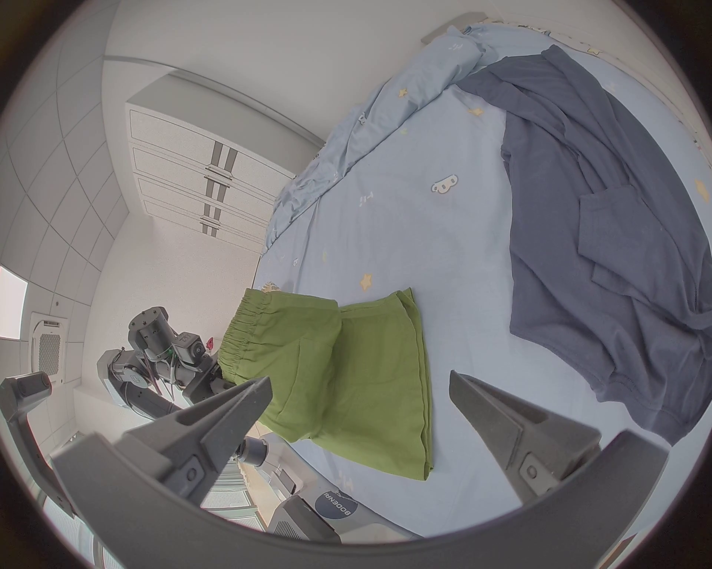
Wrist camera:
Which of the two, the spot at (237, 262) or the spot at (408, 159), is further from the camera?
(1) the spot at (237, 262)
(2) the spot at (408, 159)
(1) the spot at (237, 262)
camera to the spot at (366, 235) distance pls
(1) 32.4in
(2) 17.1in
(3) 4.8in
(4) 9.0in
(2) 17.1in
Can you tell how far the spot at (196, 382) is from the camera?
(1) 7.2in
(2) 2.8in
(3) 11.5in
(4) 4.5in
(1) 7.2in
